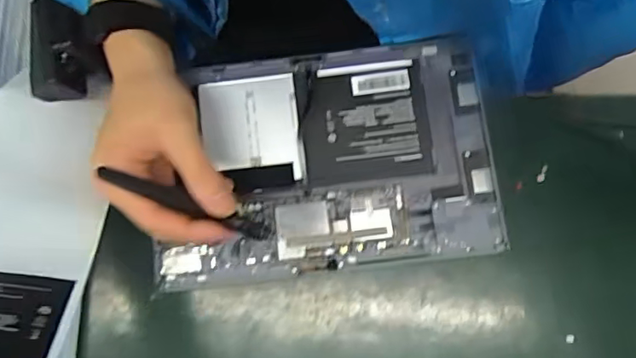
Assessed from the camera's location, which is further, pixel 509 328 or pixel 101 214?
pixel 509 328

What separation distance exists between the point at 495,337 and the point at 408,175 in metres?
0.14

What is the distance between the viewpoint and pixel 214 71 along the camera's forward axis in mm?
436

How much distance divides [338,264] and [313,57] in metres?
0.16

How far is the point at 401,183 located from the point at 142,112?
189 millimetres

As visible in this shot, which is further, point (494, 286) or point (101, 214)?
point (494, 286)

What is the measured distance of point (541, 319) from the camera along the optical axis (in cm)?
42.8

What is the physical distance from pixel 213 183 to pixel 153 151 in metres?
0.04

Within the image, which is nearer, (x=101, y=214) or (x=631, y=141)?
(x=101, y=214)

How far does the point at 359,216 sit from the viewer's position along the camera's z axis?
41.4 cm

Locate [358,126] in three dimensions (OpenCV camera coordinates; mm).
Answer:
(31, -40, 426)

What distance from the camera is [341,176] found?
41.9 centimetres

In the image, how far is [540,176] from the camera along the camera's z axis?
44.3 centimetres

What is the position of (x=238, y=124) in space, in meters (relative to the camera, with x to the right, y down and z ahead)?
(-0.061, -0.042, 0.428)

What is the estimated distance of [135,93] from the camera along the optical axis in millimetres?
359

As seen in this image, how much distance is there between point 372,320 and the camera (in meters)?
0.43

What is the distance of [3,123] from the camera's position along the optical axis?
40.0cm

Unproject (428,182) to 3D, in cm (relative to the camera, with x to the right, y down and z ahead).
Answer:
(8.2, 0.3, 41.8)

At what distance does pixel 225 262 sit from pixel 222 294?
0.097 feet

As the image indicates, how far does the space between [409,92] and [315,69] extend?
0.07m

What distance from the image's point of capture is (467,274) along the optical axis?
43.3cm
